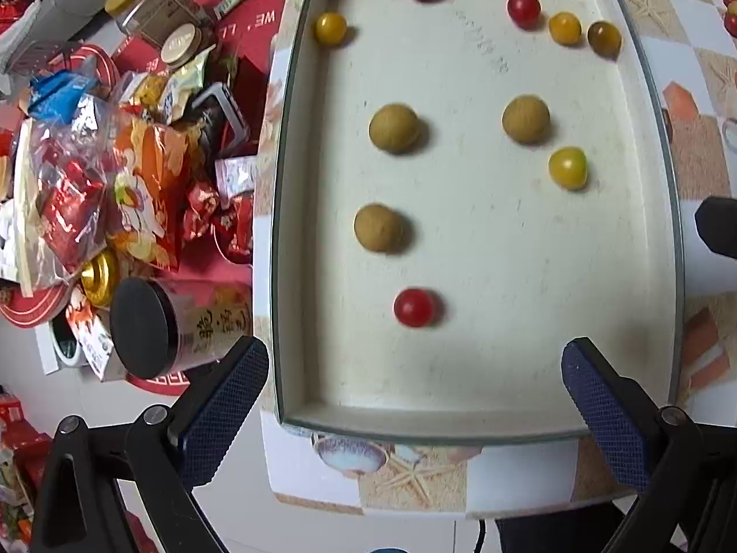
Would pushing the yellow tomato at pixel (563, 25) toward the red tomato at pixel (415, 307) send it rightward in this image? No.
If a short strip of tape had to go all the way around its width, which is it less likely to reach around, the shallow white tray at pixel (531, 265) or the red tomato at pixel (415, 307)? The shallow white tray.
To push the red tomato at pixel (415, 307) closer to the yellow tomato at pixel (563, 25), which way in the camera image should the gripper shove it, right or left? Right.
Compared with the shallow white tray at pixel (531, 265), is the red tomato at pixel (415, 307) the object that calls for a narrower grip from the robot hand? Yes.
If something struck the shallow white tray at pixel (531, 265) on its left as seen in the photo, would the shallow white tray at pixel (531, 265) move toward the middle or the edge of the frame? The edge.
